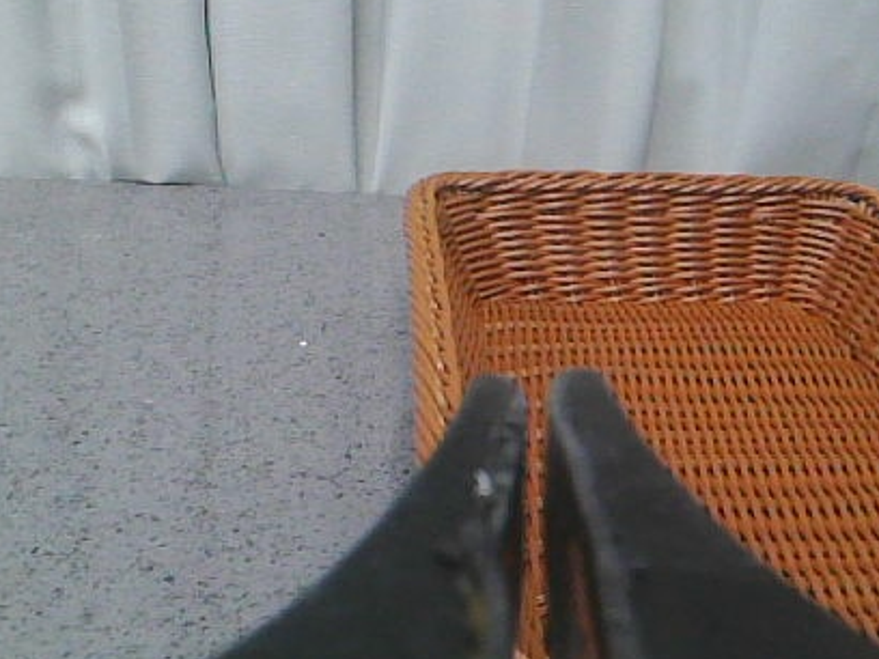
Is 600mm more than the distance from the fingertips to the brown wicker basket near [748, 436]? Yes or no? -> yes
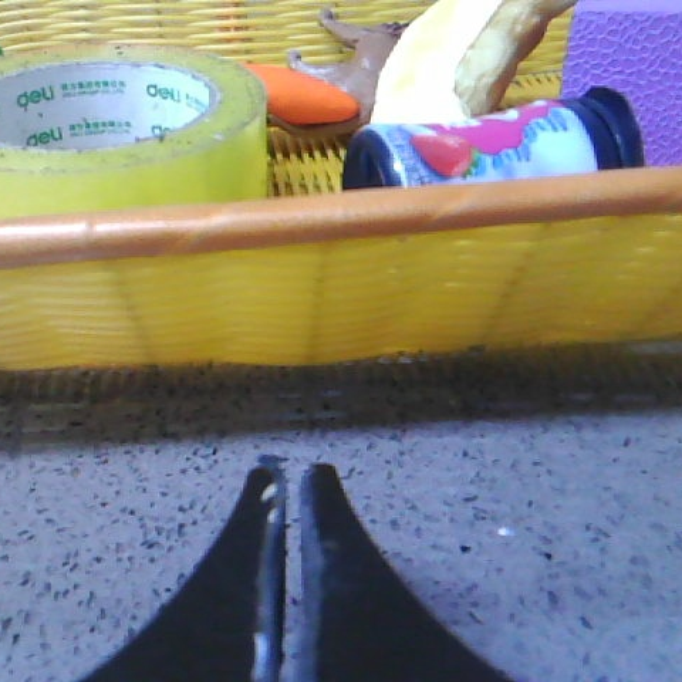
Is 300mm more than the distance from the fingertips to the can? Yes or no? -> yes
